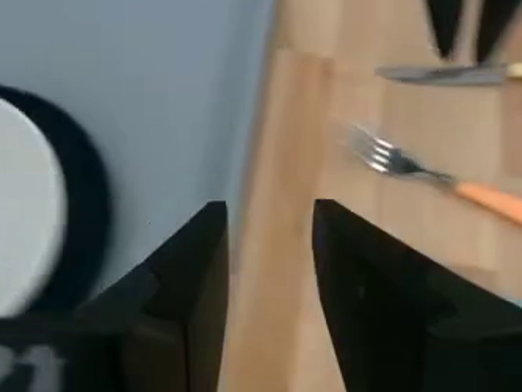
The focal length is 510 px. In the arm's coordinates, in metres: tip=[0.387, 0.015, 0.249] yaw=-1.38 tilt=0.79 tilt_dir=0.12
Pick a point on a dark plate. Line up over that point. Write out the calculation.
Dark plate: pixel (82, 185)
Where the gripper would land: (220, 325)
Gap right in the image ≈ -0.095 m
Gap up in the image ≈ 0.086 m
Image right, in the arm's axes = (cos(yaw), sin(yaw)) = (cos(-1.38), sin(-1.38)) = (0.190, -0.982)
Image up, in the arm's axes = (-sin(yaw), cos(yaw)) = (0.982, 0.190)
Move = gap right · image right + gap up · image up = -0.095 · (0.190, -0.982) + 0.086 · (0.982, 0.190) = (0.066, 0.110) m
New position = tip + move = (0.387, 0.015) + (0.066, 0.110) = (0.453, 0.125) m
Length of the move = √(0.066² + 0.110²) = 0.128 m
Lined up to begin with (within 0.02 m)? 0.128 ≥ 0.02, so no
